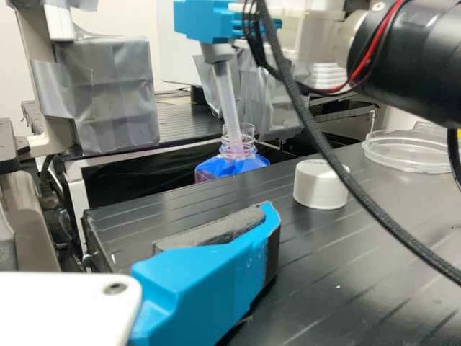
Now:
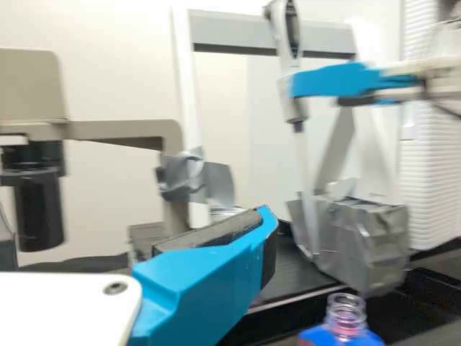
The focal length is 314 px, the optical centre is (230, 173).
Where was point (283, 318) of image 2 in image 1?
[184, 161]
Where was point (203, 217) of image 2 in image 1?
[66, 28]
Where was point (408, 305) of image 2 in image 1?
hidden
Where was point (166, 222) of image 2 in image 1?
[24, 44]
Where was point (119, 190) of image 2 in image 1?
[8, 67]
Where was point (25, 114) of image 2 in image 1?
out of view
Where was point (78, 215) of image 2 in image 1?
out of view
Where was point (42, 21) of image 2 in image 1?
out of view
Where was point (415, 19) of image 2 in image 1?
out of view
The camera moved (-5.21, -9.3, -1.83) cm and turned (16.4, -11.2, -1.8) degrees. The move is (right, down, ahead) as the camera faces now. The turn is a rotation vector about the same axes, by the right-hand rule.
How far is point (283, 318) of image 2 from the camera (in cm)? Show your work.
Same point in image 1: (184, 161)
Lens distortion: small
Corrected for the turn = (184, 161) rotated by (-16.4, 11.2, 1.8) degrees = (245, 252)
Shift in y = 252 − 318 = -66 px
Pixels from centre = 252 − 173 = 79 px
Depth = (focal length × move down − pixels from centre × move ahead) / shift = (314 × (-9.3) − 79 × (-1.83)) / (-66) = (-2920.2 − (-144.57)) / (-66) = -2775.63 / (-66) = 42.1 cm
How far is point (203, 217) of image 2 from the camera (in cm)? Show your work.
Same point in image 1: (66, 28)
Lens distortion: small
Corrected for the turn = (66, 28) rotated by (-16.4, 11.2, 1.8) degrees = (150, 130)
Shift in y = 130 − 217 = -87 px
Pixels from centre = 130 − 173 = -43 px
Depth = (focal length × move down − pixels from centre × move ahead) / shift = (314 × (-9.3) − (-43) × (-1.83)) / (-87) = (-2920.2 − 78.69) / (-87) = -2998.89 / (-87) = 34.5 cm
